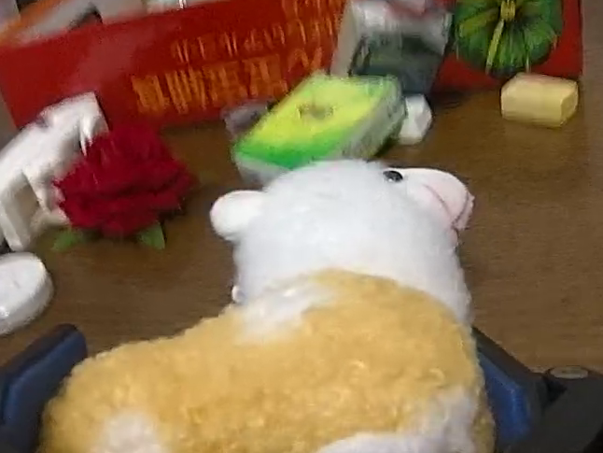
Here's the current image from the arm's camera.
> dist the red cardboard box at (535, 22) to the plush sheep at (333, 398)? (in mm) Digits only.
272
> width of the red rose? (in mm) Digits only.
54
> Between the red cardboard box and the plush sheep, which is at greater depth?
red cardboard box
